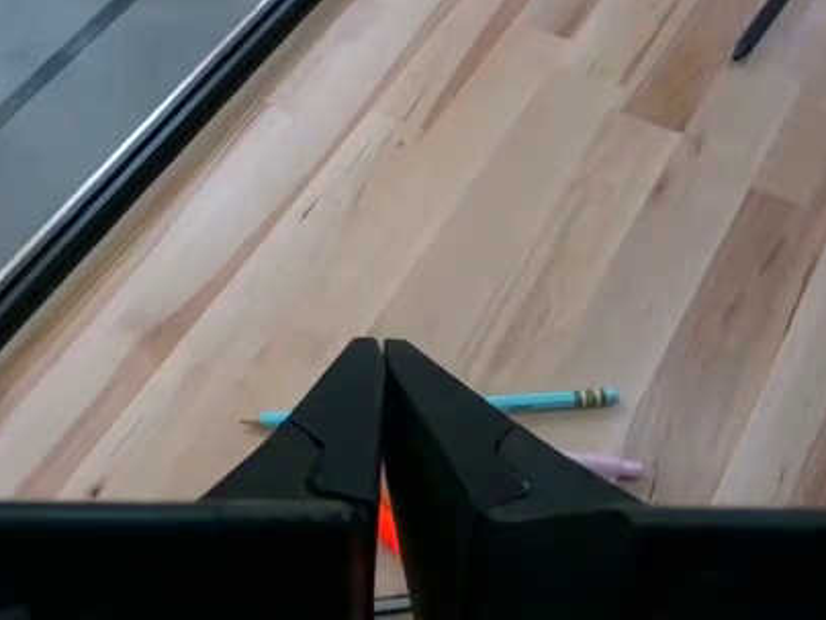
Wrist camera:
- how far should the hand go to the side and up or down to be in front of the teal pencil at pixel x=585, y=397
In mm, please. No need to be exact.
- right by 115 mm; down by 120 mm
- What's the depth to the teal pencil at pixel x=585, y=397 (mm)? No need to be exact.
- about 325 mm
